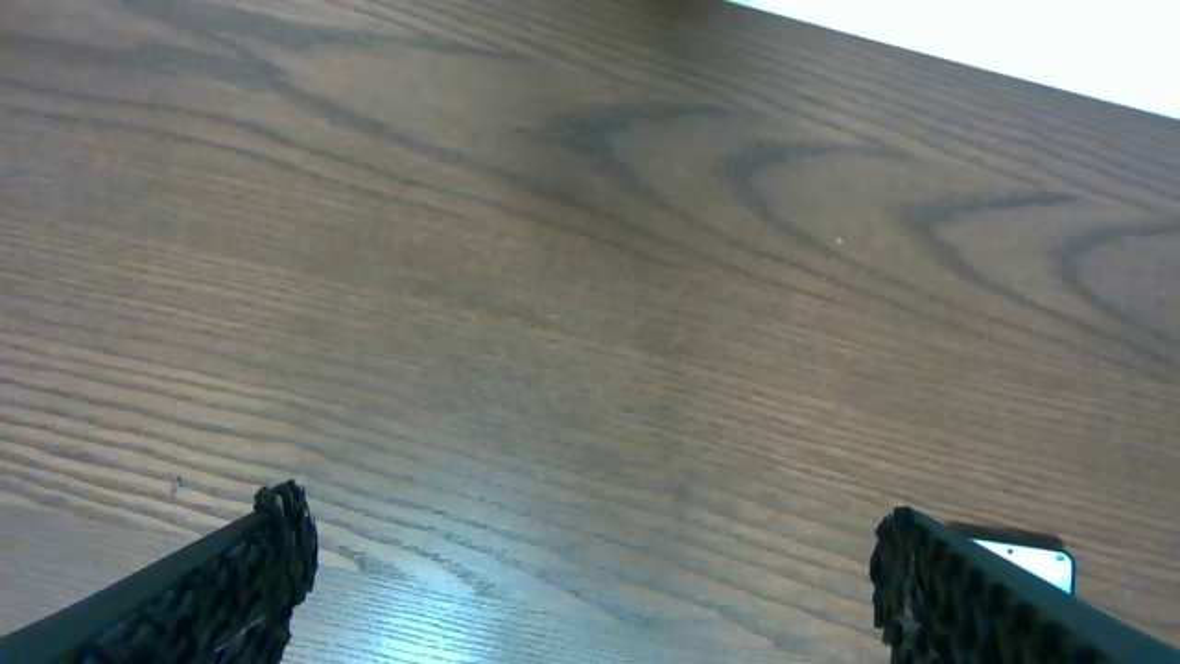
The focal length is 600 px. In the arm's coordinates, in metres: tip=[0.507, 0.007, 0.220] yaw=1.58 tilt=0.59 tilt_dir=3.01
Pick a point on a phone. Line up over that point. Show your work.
Phone: at (1035, 552)
Spot straight below the gripper: (550, 451)
Gap right in the picture ≈ 0.265 m
Gap up in the picture ≈ -0.051 m
Picture right, in the arm's axes = (cos(yaw), sin(yaw)) = (cos(1.58), sin(1.58)) = (-0.009, 1.000)
Picture up, in the arm's axes = (-sin(yaw), cos(yaw)) = (-1.000, -0.009)
Move = gap right · picture right + gap up · picture up = 0.265 · (-0.009, 1.000) + (-0.051) · (-1.000, -0.009) = (0.049, 0.265) m
Goal = tip + move = (0.507, 0.007) + (0.049, 0.265) = (0.556, 0.272) m
Length of the move = √(0.049² + 0.265²) = 0.269 m
Lined up before the move (within 0.02 m)? 0.269 ≥ 0.02, so no
